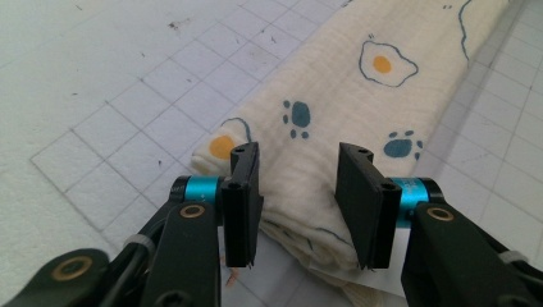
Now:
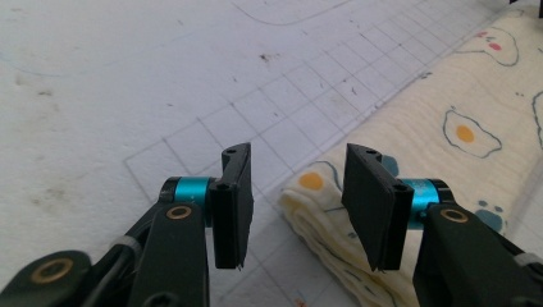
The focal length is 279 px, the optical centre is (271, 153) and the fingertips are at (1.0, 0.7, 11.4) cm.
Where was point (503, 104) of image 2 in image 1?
[427, 21]
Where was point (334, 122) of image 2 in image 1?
[253, 75]
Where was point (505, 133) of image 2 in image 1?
[424, 54]
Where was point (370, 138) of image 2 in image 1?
[285, 83]
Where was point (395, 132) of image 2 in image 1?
[310, 72]
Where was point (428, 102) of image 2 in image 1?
[345, 34]
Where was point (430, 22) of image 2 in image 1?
out of view
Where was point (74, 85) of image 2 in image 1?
out of view
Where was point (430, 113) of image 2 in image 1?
[348, 45]
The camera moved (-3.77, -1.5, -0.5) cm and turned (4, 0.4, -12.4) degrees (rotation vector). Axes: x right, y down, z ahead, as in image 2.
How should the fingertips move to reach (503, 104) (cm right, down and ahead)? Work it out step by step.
Same point in image 1: (427, 21)
Lens distortion: small
Corrected for the turn = (427, 21) rotated by (-4, -0.4, 12.4) degrees = (442, 79)
Parallax in x = 442 − 503 = -61 px
Pixels from centre = 442 − 271 = 171 px
Depth = (focal length × move right − pixels from centre × move ahead) / parallax = (279 × (-3.77) − 171 × (-0.5)) / (-61) = (-1051.83 − (-85.5)) / (-61) = -966.33 / (-61) = 15.8 cm
Right of the camera ≈ 13.3 cm
Down from the camera ≈ -2.8 cm
Offset = (right, down, depth) − fingertips = (13.3, -2.8, 15.8) − (1.0, 0.7, 11.4) = (12.3, -3.5, 4.4) cm
Would closing now pinch that exact spot? no
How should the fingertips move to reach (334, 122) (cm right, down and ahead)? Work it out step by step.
Same point in image 1: (253, 75)
Lens distortion: small
Corrected for the turn = (253, 75) rotated by (-4, -0.4, 12.4) degrees = (266, 93)
Parallax in x = 266 − 334 = -68 px
Pixels from centre = 266 − 271 = -5 px
Depth = (focal length × move right − pixels from centre × move ahead) / parallax = (279 × (-3.77) − (-5) × (-0.5)) / (-68) = (-1051.83 − 2.5) / (-68) = -1054.33 / (-68) = 15.5 cm
Right of the camera = (x − centre x) × depth / focal length = (334 − 271) × 15.5 / 279 = 3.5 cm
Down from the camera = (y − centre y) × depth / focal length = (122 − 153) × 15.5 / 279 = -1.7 cm
Offset = (right, down, depth) − fingertips = (3.5, -1.7, 15.5) − (1.0, 0.7, 11.4) = (2.5, -2.4, 4.1) cm
Would closing now pinch that exact spot? no
